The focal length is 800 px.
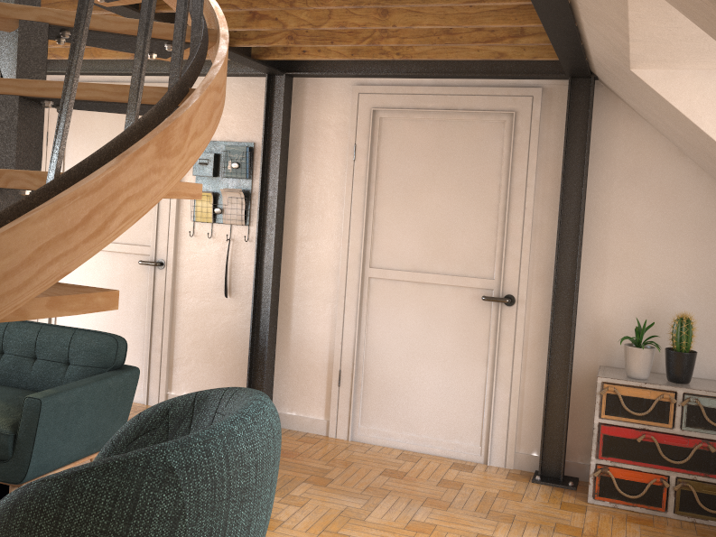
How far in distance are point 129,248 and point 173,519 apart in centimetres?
405

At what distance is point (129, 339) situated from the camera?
5792mm

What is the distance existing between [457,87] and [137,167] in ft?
11.8

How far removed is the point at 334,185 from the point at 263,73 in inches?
34.3

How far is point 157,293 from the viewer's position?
5673mm

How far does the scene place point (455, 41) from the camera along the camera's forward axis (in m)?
4.00

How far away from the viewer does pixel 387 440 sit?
17.0ft

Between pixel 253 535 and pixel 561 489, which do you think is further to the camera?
pixel 561 489

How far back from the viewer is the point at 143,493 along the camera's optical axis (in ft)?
6.33

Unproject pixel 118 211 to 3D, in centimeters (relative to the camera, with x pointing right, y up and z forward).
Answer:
(-47, 11, 154)

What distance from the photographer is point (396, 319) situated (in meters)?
5.13

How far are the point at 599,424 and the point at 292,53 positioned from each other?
111 inches

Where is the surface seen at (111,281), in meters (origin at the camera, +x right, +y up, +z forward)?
(-1.80, -0.09, 5.82)

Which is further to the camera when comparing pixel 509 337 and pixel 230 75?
pixel 230 75

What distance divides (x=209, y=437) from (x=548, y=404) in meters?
3.13

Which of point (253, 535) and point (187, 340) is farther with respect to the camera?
point (187, 340)

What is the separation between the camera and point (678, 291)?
181 inches

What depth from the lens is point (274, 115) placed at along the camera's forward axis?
5.24 meters

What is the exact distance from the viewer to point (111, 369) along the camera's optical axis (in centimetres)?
418

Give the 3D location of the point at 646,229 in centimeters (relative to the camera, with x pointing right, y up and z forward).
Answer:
(165, 22, 462)

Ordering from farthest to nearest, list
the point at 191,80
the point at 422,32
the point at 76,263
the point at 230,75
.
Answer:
the point at 230,75 > the point at 422,32 > the point at 191,80 > the point at 76,263

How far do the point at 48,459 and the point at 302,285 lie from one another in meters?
2.09

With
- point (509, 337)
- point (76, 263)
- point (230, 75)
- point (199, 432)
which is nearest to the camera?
point (76, 263)
